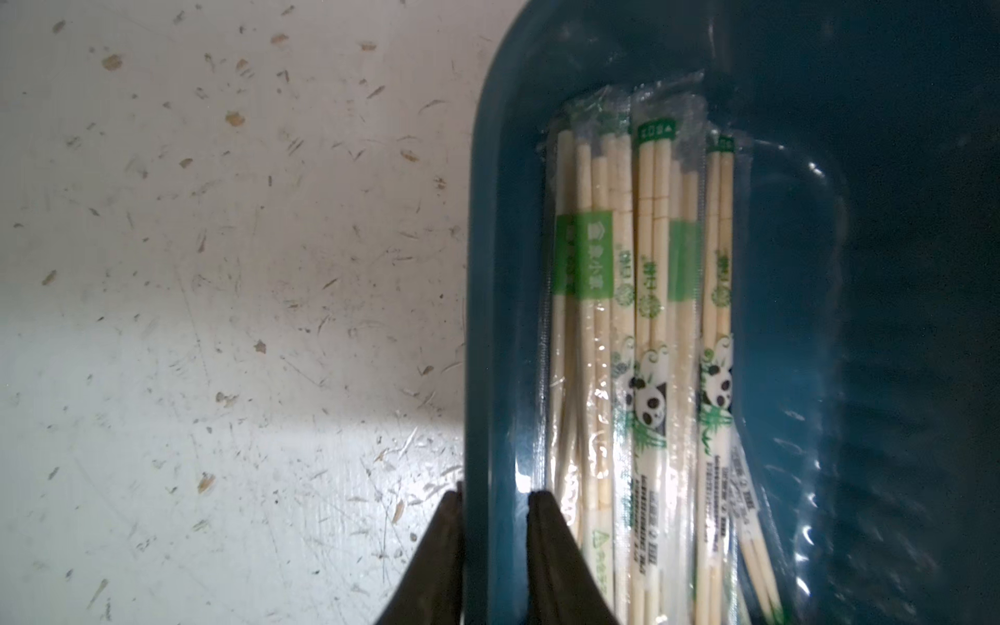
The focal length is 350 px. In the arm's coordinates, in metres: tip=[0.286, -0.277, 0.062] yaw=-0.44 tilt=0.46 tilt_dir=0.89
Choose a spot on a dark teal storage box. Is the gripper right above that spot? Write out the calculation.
Dark teal storage box: pixel (876, 517)
Going straight down, the gripper lands at: (485, 437)
Error right in the image ≈ 0.149 m
Error up in the image ≈ -0.026 m
Image right, in the arm's axes = (cos(yaw), sin(yaw)) = (cos(-0.44), sin(-0.44)) = (0.905, -0.426)
Image up, in the arm's axes = (-sin(yaw), cos(yaw)) = (0.426, 0.905)
Move = error right * image right + error up * image up = 0.149 * (0.905, -0.426) + (-0.026) * (0.426, 0.905) = (0.124, -0.087) m
Goal = tip + move = (0.286, -0.277) + (0.124, -0.087) = (0.410, -0.364) m
Length of the move = sqrt(0.124^2 + (-0.087)^2) = 0.151 m
Lined up (within 0.02 m)? 0.151 >= 0.02, so no
